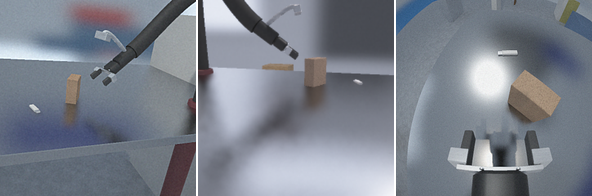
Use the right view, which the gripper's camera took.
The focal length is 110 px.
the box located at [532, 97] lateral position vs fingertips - right by 47 mm
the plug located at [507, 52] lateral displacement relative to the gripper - right by 21 mm
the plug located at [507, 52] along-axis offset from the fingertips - 217 mm
